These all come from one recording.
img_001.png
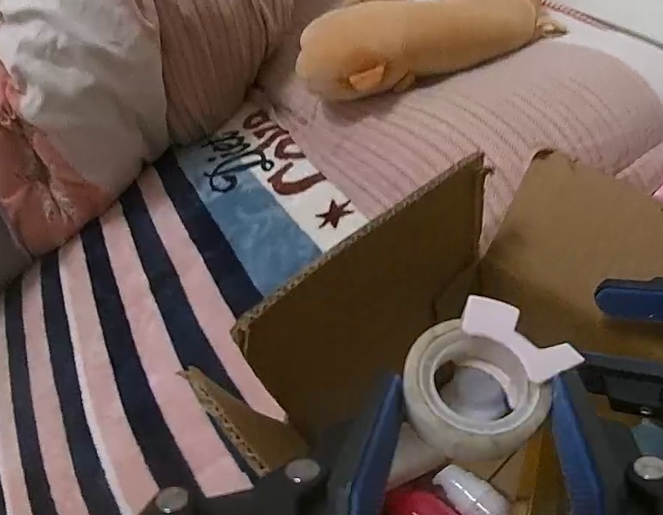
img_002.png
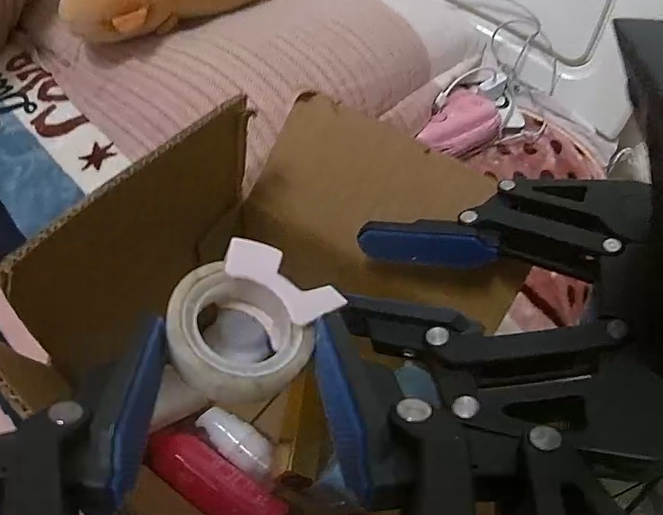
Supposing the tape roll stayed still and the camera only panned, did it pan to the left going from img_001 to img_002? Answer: no
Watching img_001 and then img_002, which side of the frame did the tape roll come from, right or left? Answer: right
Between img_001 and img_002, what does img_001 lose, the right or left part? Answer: right
